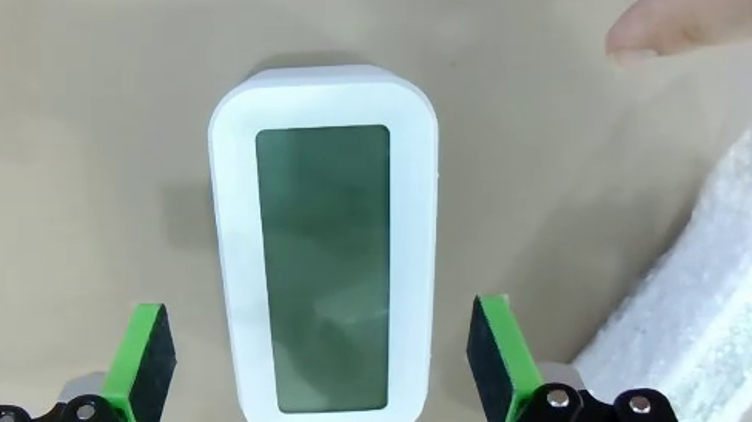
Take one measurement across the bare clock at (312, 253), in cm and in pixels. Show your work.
True size ≈ 6.9 cm
Opposite edges: (219, 253), (433, 253)
Apparent size = 433 - 219 = 214 px
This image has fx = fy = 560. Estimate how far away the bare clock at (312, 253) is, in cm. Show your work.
Depth = focal length · true size / apparent size = 560 · 6.9 / 214 = 18.1 cm
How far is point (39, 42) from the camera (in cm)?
20.5
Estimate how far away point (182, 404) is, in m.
0.25
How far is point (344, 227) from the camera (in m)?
0.18
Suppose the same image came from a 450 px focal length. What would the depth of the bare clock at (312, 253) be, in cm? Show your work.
Depth = focal length · true size / apparent size = 450 · 6.9 / 214 = 14.5 cm
